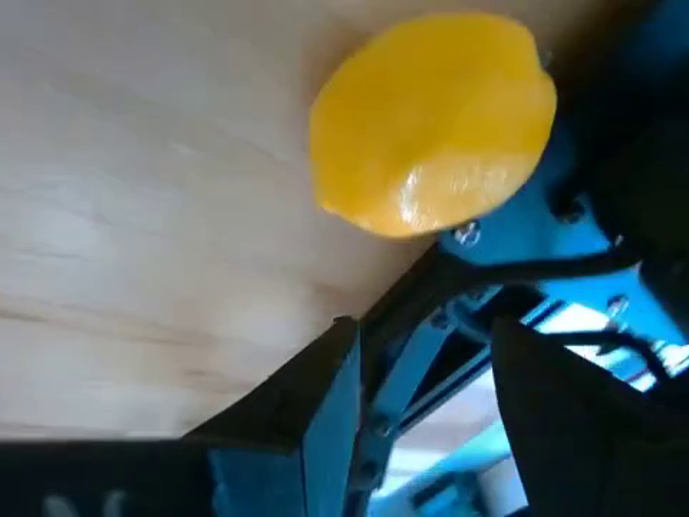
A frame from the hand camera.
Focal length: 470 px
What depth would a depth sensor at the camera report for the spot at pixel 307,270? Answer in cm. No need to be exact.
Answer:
~19 centimetres
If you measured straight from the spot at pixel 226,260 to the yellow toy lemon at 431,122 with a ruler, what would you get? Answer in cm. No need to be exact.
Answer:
~10 centimetres
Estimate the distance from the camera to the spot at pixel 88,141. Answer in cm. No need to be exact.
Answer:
~14 centimetres
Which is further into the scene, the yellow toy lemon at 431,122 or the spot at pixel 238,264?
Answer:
The spot at pixel 238,264
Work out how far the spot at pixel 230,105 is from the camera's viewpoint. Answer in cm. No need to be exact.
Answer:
~13 centimetres
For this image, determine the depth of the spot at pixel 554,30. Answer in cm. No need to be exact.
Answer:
~13 centimetres
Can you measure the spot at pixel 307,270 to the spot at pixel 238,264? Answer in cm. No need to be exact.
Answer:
~3 centimetres
